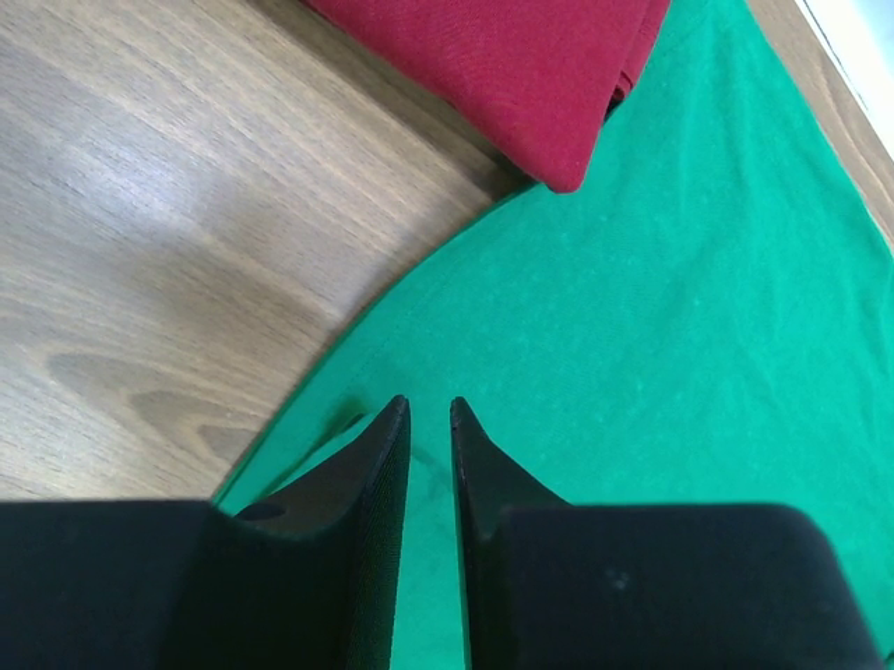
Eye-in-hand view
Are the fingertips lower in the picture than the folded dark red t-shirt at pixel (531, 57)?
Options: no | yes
yes
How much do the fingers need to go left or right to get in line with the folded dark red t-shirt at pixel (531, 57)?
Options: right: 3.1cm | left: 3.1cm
right: 3.1cm
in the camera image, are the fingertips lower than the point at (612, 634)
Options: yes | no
no
